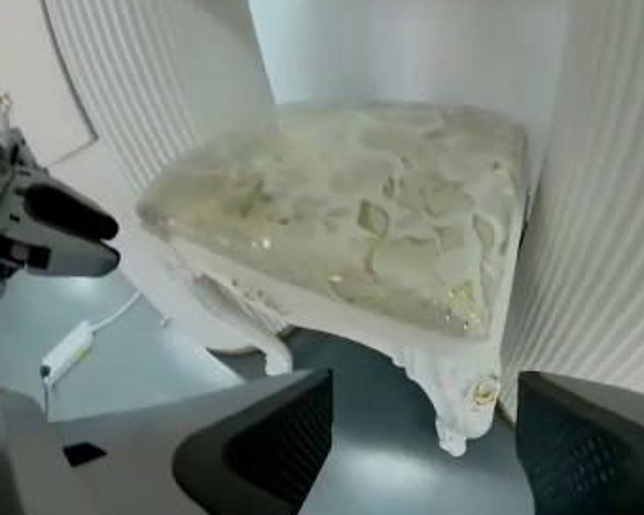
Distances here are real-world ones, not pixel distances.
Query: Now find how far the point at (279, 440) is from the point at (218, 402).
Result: 1.8 centimeters.
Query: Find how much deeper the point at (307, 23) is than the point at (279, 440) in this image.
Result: 34.6 centimeters.
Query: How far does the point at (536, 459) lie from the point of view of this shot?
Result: 6.2 centimeters.
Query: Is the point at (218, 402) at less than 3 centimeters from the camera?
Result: No.
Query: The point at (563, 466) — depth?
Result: 4.8 centimeters.
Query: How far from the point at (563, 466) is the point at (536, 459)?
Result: 1.6 centimeters.
